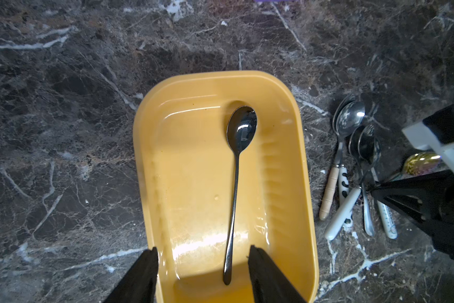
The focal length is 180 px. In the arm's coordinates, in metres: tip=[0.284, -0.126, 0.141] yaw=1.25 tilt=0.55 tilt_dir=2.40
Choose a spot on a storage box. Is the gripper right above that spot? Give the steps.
Storage box: pixel (192, 170)
Spot straight below the gripper: (176, 203)
Offset right in the picture: about 0.020 m
Offset up in the picture: about 0.036 m
Picture right, in the arm's axes = (cos(yaw), sin(yaw)) = (cos(1.25), sin(1.25)) = (0.315, 0.949)
Picture up, in the arm's axes = (-sin(yaw), cos(yaw)) = (-0.949, 0.315)
Move = offset right * picture right + offset up * picture up = 0.020 * (0.315, 0.949) + 0.036 * (-0.949, 0.315) = (-0.028, 0.030) m
Goal = tip + move = (0.284, -0.126) + (-0.028, 0.030) = (0.256, -0.096) m
Distance to move = sqrt((-0.028)^2 + 0.030^2) = 0.041 m
Lined up (within 0.02 m)? 0.041 >= 0.02, so no
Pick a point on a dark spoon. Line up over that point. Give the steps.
Dark spoon: pixel (235, 187)
Spot straight below the gripper: (176, 203)
Offset right in the picture: about 0.075 m
Offset up in the picture: about 0.015 m
Picture right, in the arm's axes = (cos(yaw), sin(yaw)) = (cos(1.25), sin(1.25)) = (0.315, 0.949)
Picture up, in the arm's axes = (-sin(yaw), cos(yaw)) = (-0.949, 0.315)
Move = offset right * picture right + offset up * picture up = 0.075 * (0.315, 0.949) + 0.015 * (-0.949, 0.315) = (0.009, 0.076) m
Goal = tip + move = (0.284, -0.126) + (0.009, 0.076) = (0.293, -0.050) m
Distance to move = sqrt(0.009^2 + 0.076^2) = 0.077 m
Lined up before moving (within 0.02 m)? 0.077 >= 0.02, so no
